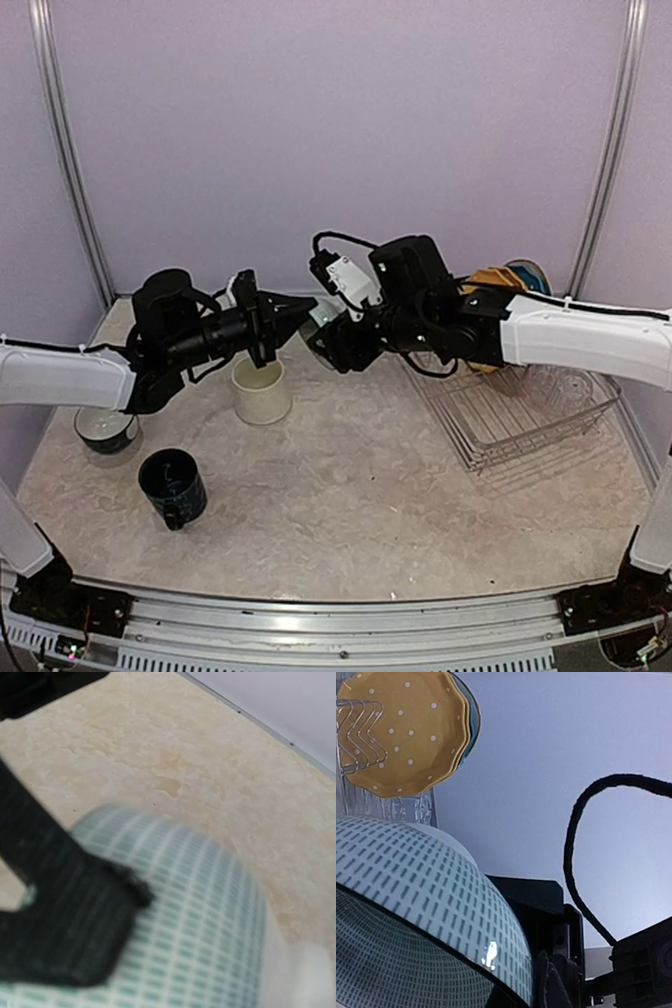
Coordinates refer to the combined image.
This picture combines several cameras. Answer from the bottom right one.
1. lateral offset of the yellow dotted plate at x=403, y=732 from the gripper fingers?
Just about 16.1 cm left.
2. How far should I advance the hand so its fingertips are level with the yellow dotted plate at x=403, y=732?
Estimated 35.3 cm.
